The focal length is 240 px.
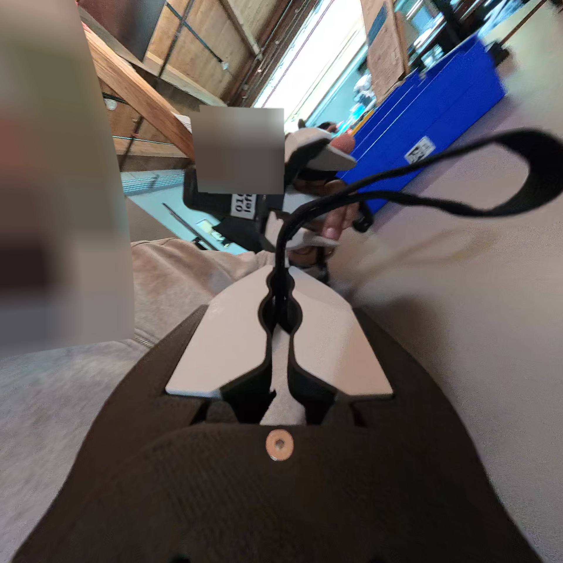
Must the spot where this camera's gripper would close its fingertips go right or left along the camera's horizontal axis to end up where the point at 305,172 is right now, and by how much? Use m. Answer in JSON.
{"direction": "right", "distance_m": 0.022}

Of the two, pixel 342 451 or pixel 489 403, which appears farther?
pixel 489 403

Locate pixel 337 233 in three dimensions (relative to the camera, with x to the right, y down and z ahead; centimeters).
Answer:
(5.8, -5.0, 24.7)

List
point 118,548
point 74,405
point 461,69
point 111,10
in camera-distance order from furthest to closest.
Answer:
point 111,10
point 461,69
point 74,405
point 118,548

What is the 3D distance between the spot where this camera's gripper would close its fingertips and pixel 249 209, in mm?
160

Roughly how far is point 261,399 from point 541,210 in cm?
30.6

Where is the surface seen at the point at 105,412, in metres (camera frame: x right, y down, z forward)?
(-0.044, 0.033, 0.060)

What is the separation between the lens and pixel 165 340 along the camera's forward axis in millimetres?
81

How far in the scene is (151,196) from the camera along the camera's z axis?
457.3cm

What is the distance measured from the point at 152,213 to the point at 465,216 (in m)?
4.920

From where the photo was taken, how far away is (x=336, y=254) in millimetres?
516

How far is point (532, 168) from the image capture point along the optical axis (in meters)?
0.148

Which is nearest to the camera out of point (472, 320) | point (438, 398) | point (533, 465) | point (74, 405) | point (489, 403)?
point (438, 398)

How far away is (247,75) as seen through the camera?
196.26 inches

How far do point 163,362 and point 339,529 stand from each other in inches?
2.32

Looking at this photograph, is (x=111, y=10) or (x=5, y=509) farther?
(x=111, y=10)

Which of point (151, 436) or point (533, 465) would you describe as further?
point (533, 465)

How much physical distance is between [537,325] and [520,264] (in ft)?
0.188

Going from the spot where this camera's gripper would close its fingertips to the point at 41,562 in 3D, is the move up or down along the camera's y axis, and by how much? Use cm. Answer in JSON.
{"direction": "down", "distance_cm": 5.3}

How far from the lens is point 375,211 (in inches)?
19.19

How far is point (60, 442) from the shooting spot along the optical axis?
179mm

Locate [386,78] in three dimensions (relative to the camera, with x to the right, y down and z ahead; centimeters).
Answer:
(47.4, -91.5, 106.6)

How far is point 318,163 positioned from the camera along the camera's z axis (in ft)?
0.651

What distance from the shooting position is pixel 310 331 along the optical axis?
8.5 centimetres

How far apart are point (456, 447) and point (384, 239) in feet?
1.204

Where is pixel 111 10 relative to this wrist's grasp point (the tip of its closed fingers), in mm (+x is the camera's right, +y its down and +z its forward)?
(-1240, -1971, 1576)

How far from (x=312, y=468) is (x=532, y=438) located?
0.137m
